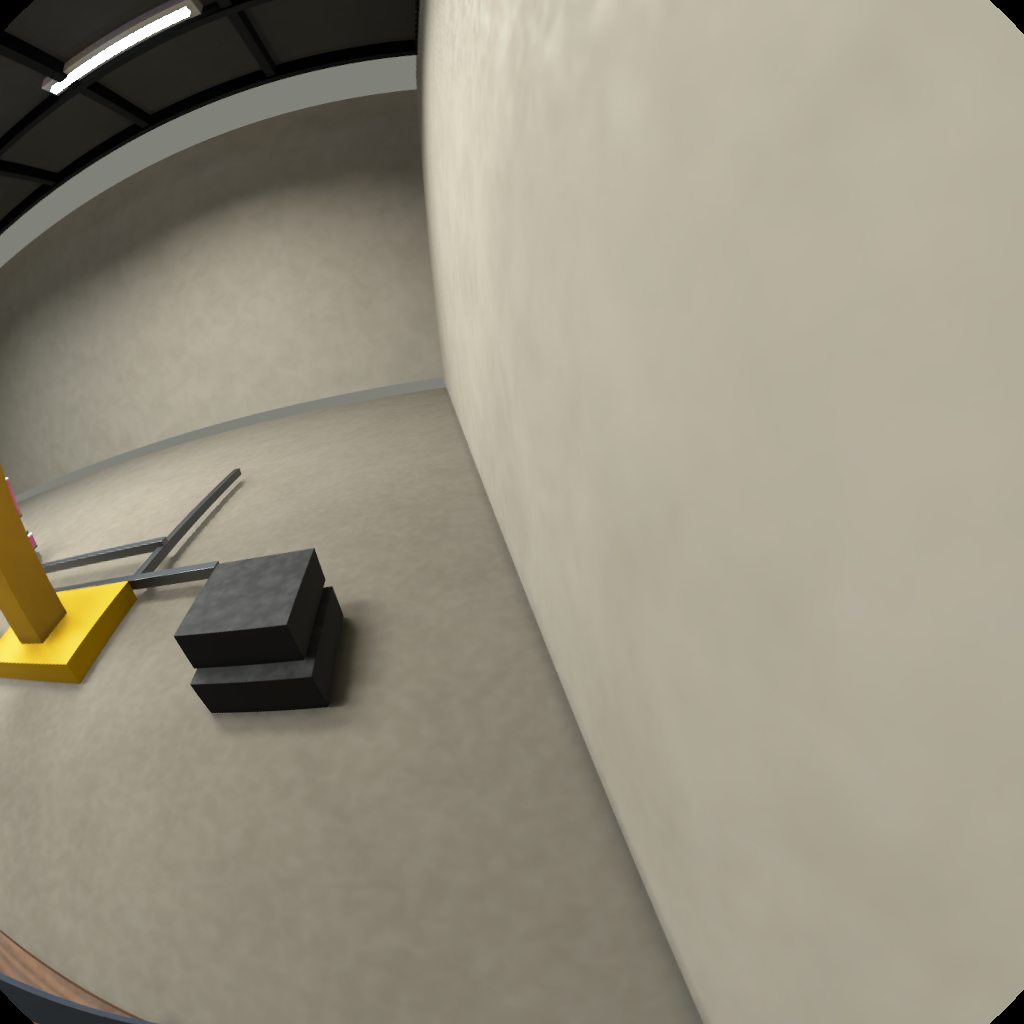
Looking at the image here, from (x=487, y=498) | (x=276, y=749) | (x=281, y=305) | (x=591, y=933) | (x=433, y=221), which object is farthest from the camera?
(x=281, y=305)

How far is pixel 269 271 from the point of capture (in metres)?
4.567

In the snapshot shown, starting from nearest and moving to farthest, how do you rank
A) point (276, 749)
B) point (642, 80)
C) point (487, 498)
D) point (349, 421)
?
point (642, 80)
point (276, 749)
point (487, 498)
point (349, 421)

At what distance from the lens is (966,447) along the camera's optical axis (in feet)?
0.309

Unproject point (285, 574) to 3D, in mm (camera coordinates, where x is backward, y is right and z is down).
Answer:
(-1056, -633, 175)

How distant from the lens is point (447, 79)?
1.087 m

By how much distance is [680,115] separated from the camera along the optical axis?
18.9 centimetres

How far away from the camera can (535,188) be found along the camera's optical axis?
51.4cm

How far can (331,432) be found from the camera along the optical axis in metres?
3.519

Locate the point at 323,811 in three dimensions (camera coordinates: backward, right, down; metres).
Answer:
(-0.662, -0.392, 0.623)

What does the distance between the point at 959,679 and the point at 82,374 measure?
882.4cm

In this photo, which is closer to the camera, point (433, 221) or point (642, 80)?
point (642, 80)

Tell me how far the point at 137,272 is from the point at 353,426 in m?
5.180

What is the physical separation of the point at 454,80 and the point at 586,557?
1701 millimetres

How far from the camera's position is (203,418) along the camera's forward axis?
5.192 meters

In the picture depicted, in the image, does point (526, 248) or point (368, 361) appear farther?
point (368, 361)

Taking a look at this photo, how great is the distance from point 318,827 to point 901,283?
1.062m

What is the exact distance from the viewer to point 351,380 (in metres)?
5.546

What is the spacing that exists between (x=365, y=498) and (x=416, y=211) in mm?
4845

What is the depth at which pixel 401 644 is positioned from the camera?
1133mm

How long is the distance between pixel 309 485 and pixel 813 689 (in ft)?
8.507

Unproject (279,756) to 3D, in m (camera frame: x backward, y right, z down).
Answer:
(-0.777, -0.550, 0.579)

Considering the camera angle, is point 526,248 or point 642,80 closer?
point 642,80
